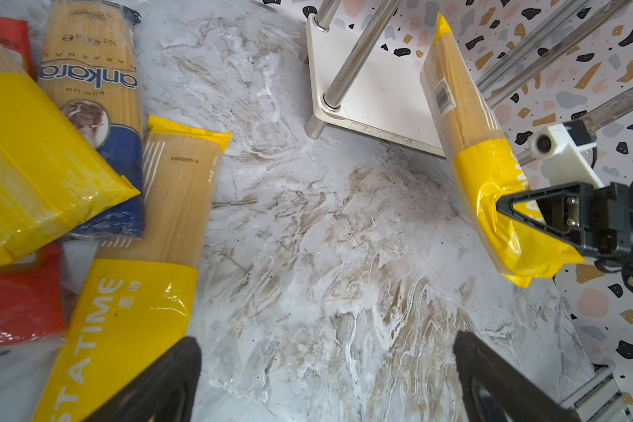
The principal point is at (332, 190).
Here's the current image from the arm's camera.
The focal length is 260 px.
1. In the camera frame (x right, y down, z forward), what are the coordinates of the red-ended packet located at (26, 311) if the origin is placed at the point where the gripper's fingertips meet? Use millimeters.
-208, 17, 83
